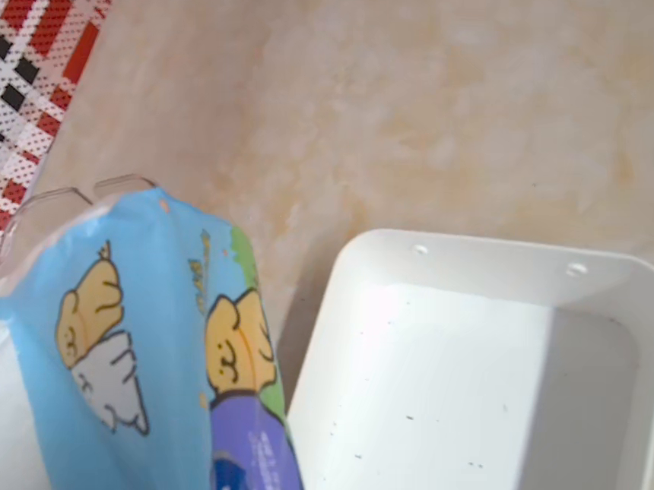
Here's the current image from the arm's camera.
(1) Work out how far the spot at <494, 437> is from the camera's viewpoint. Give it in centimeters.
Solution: 26.1 centimeters
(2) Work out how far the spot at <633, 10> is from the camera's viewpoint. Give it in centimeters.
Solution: 34.2 centimeters
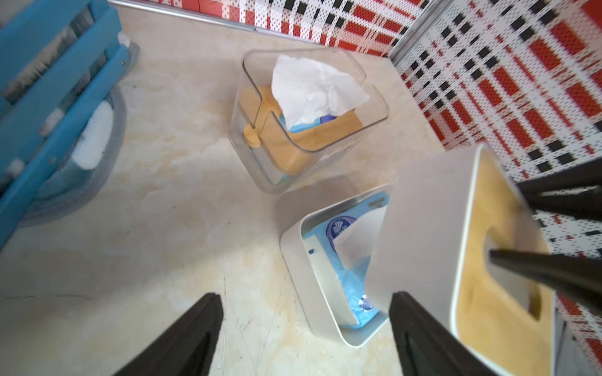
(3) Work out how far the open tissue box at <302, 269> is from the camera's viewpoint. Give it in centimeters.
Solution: 22.1 centimeters
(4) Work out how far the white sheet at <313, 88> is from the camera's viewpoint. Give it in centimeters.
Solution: 26.4 centimeters
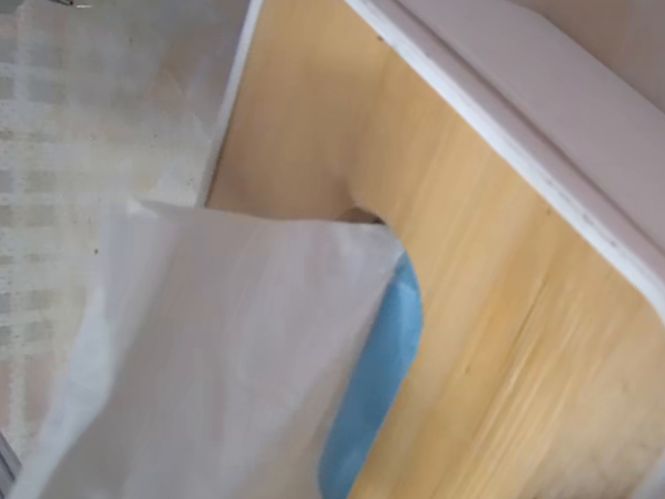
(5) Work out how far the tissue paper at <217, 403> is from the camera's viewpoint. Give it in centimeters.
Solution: 11.5 centimeters
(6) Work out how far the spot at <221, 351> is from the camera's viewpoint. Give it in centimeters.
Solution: 11.5 centimeters
